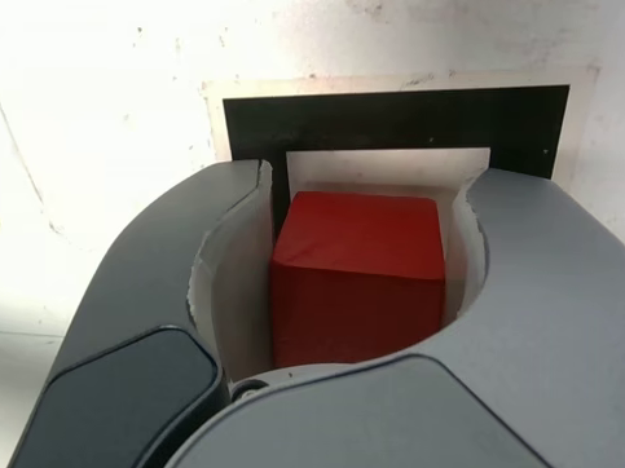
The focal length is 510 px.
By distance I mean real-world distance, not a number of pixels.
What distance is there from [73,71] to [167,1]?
0.040m

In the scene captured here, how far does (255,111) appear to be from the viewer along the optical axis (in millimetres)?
153

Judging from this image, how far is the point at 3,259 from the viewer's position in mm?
202

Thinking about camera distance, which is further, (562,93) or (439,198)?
(439,198)

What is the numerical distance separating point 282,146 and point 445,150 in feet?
0.163

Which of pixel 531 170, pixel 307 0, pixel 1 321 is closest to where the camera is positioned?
pixel 307 0

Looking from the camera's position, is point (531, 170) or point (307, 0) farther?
point (531, 170)

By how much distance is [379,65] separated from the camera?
0.465 ft

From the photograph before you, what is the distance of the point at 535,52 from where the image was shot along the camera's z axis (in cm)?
13.6

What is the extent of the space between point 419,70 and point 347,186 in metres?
0.043

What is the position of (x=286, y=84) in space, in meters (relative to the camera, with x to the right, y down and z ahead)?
(-0.008, -0.044, 0.147)

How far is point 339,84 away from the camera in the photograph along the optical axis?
0.479 feet

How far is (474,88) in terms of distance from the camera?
143 mm

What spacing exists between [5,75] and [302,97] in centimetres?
9.8

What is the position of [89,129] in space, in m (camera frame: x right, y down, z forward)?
(-0.075, -0.035, 0.163)

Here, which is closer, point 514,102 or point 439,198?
point 514,102

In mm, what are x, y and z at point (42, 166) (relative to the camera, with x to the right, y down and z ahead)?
(-97, -24, 173)

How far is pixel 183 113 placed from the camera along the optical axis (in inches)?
6.14

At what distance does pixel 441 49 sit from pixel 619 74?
0.046 metres

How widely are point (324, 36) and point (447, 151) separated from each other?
0.050 meters

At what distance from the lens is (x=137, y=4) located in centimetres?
13.8

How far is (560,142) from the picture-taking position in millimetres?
150

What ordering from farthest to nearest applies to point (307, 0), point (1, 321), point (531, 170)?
point (1, 321), point (531, 170), point (307, 0)
